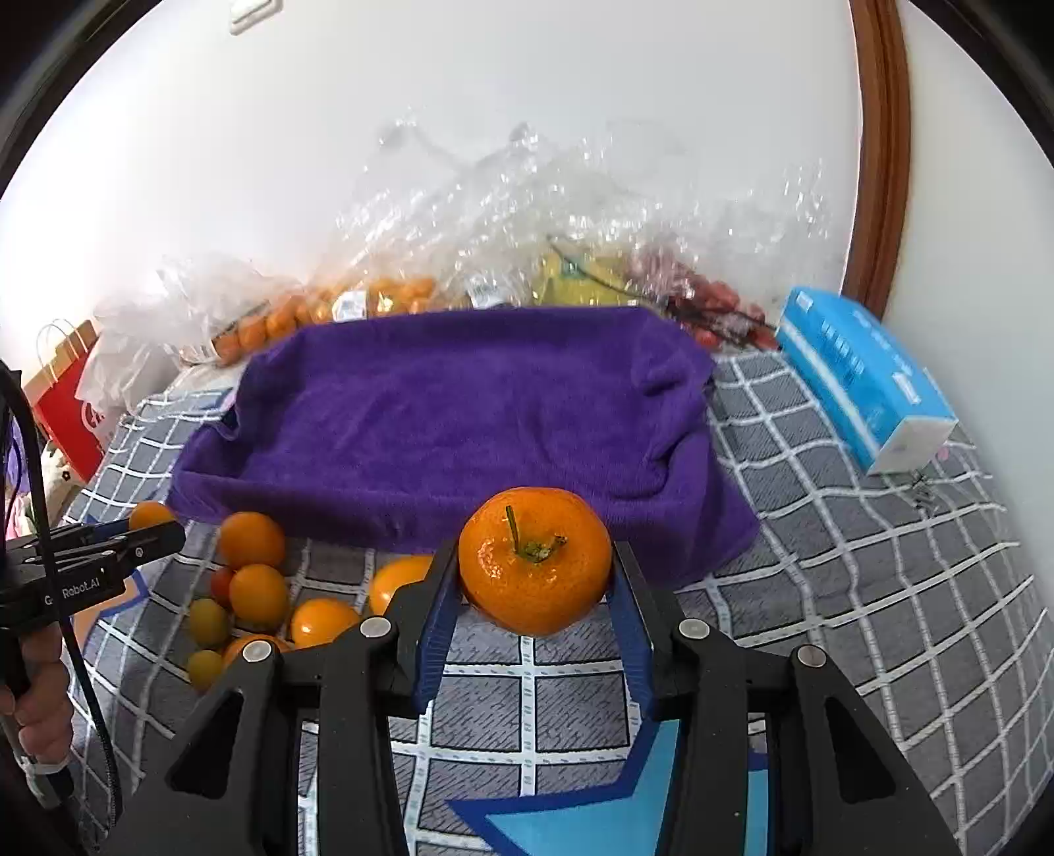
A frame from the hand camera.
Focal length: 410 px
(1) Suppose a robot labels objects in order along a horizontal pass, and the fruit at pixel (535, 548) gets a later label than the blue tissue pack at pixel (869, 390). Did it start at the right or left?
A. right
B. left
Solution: A
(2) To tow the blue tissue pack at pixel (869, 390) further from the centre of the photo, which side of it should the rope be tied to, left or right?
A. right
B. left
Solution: A
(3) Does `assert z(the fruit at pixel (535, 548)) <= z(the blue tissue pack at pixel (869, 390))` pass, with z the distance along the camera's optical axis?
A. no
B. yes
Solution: B
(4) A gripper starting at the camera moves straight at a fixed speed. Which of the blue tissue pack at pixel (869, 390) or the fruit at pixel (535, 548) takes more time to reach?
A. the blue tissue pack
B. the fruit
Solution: A
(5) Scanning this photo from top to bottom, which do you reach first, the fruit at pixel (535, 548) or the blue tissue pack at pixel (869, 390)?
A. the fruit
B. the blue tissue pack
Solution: B
